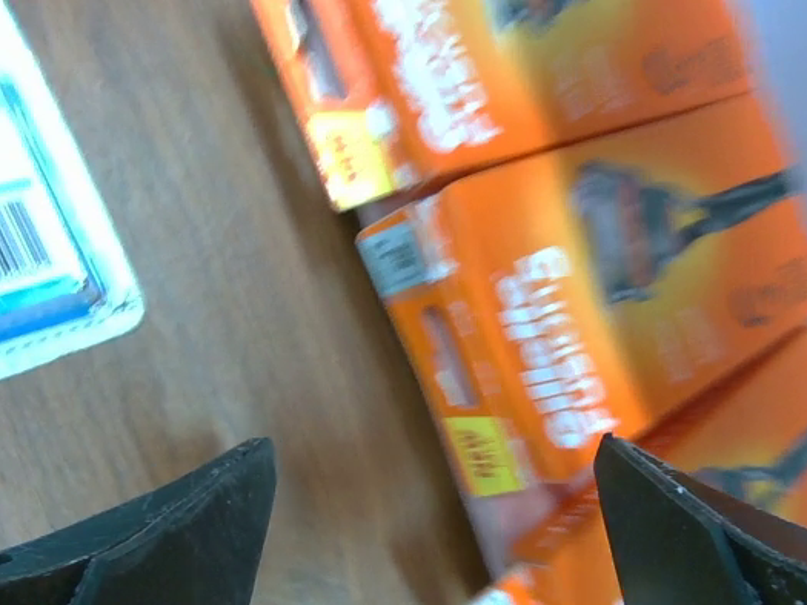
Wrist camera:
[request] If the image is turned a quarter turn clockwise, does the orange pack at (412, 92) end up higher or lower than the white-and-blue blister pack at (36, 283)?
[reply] lower
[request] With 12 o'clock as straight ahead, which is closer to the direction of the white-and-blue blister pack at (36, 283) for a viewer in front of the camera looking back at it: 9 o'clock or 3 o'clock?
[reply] 3 o'clock
